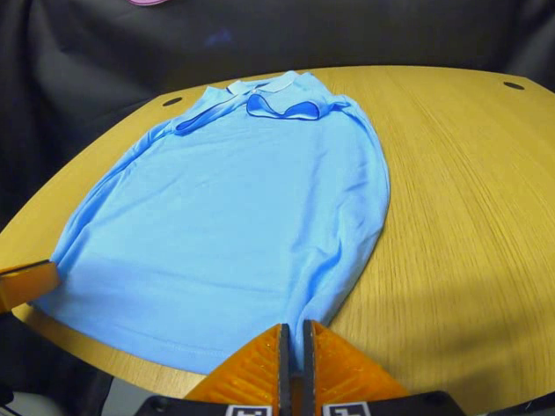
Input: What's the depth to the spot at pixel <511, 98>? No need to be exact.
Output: around 35 cm
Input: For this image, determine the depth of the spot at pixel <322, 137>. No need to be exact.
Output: around 33 cm
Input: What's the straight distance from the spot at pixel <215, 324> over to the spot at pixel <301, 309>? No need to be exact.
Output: around 6 cm
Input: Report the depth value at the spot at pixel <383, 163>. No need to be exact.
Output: around 25 cm
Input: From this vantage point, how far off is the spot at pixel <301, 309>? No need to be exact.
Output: around 16 cm
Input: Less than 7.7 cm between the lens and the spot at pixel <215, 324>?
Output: no
